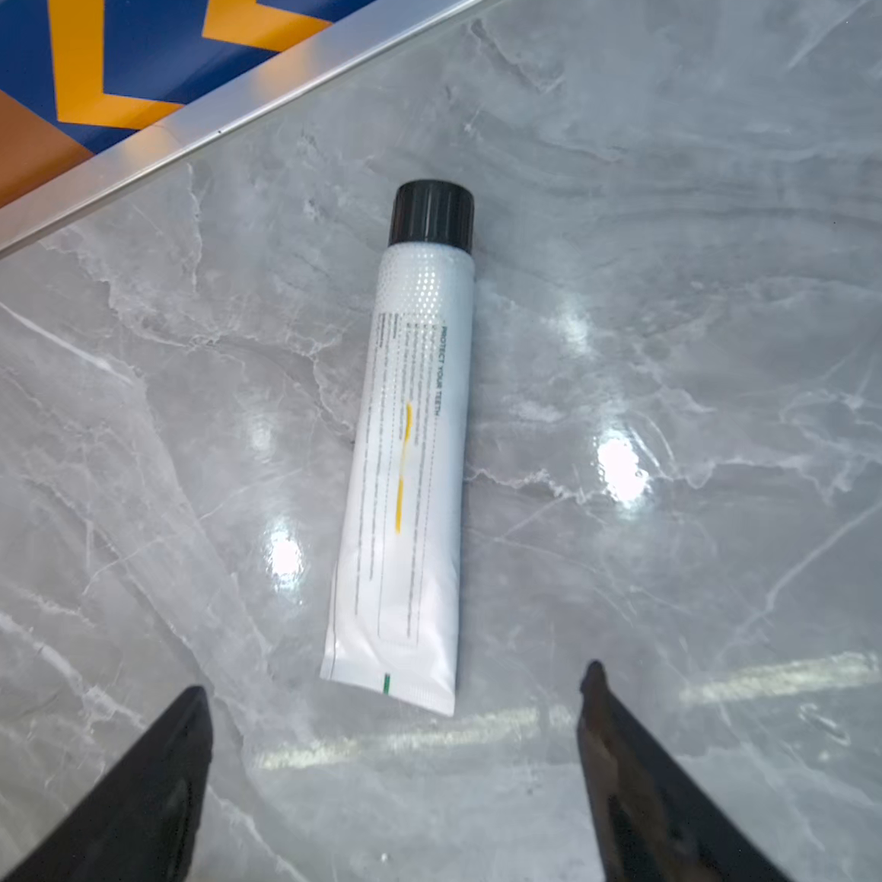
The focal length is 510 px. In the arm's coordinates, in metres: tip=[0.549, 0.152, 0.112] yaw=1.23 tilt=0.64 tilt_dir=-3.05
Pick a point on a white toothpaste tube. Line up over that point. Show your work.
White toothpaste tube: at (393, 593)
Going straight down, the gripper lands at: (473, 605)
Error right in the image ≈ -0.025 m
Error up in the image ≈ 0.005 m
Image right, in the arm's axes = (cos(yaw), sin(yaw)) = (cos(1.23), sin(1.23)) = (0.334, 0.942)
Image up, in the arm's axes = (-sin(yaw), cos(yaw)) = (-0.942, 0.334)
Move = error right * image right + error up * image up = -0.025 * (0.334, 0.942) + 0.005 * (-0.942, 0.334) = (-0.013, -0.022) m
Goal = tip + move = (0.549, 0.152) + (-0.013, -0.022) = (0.536, 0.130) m
Length of the move = sqrt((-0.013)^2 + (-0.022)^2) = 0.026 m
Lined up already (within 0.02 m)? 0.026 >= 0.02, so no
